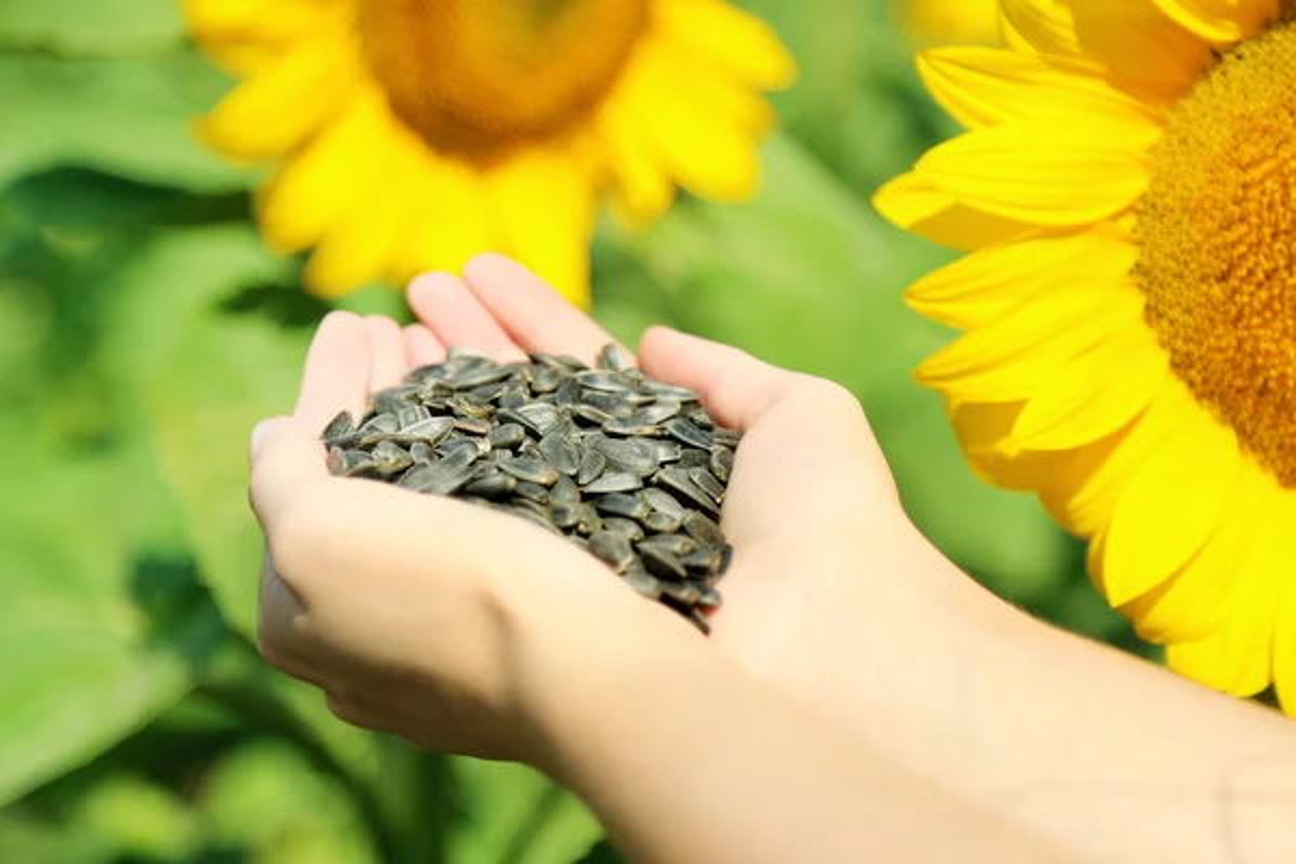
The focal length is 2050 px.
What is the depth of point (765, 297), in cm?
61.7
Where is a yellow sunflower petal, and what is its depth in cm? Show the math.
Position in the image: (1044, 169)
Edge pixels: (916, 171), (1145, 167)
Size in the image = √((1145 - 916)² + (171 - 167)²) = 229 px
Real size ≈ 5.5 cm
Depth = focal length × real size / size in the image = 2050 × 5.5 / 229 = 49.2 cm
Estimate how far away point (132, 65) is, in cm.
57.4
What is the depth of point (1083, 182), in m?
0.494
